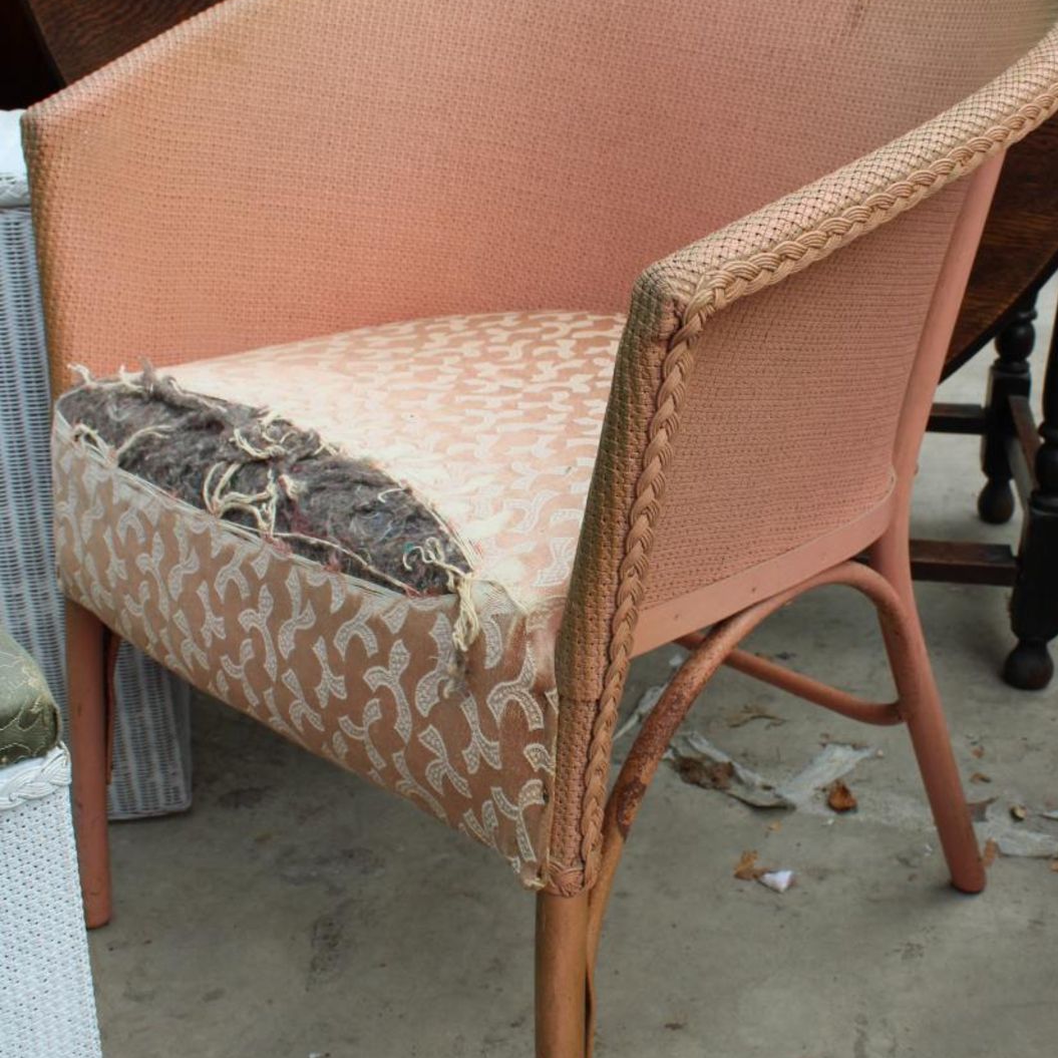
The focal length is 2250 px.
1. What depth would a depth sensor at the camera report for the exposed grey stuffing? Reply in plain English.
About 175 centimeters.
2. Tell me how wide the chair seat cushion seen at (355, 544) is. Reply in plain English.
Something like 42 centimeters.
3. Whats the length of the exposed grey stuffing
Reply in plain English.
It's 34 centimeters long.
